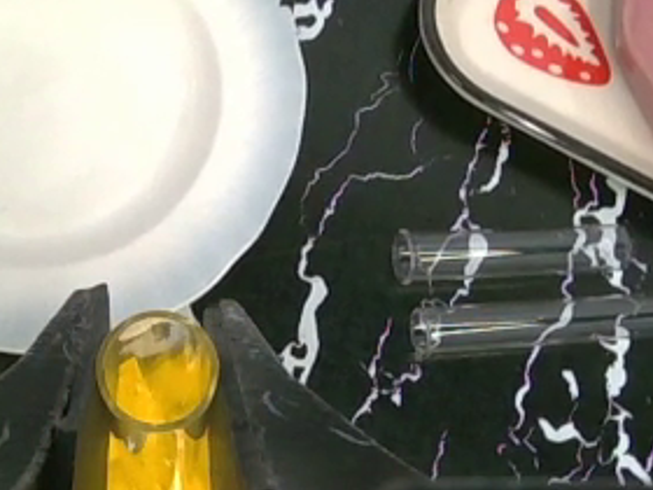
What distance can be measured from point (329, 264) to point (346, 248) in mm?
10

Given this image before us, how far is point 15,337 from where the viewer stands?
0.980 feet

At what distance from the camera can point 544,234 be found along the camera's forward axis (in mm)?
402

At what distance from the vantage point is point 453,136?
407mm

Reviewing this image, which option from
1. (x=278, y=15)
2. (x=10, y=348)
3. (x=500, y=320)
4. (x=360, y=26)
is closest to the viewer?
(x=10, y=348)

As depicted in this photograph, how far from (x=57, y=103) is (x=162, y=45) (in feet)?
0.16

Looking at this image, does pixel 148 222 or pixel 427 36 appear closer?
pixel 148 222

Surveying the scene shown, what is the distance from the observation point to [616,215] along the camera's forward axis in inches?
16.36

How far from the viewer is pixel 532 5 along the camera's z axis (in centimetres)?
43.1

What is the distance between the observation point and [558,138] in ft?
1.31

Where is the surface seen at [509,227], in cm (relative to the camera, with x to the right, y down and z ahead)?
(7.6, -0.8, 40.1)

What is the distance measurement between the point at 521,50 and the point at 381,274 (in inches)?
4.94

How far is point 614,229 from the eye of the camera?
41.2 cm

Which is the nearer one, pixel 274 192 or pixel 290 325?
pixel 274 192

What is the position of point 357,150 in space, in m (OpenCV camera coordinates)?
(0.012, -0.041, 0.394)

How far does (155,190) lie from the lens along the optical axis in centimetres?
34.8

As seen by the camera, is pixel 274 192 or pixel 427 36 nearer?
pixel 274 192

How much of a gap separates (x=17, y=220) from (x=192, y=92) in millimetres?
86

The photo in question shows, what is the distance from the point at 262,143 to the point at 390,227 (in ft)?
0.25

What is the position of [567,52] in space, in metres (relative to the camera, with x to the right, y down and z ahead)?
(0.107, -0.087, 0.428)

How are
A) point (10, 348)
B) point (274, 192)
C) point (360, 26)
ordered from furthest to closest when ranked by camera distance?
1. point (360, 26)
2. point (274, 192)
3. point (10, 348)

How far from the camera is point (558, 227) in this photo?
1.332 ft
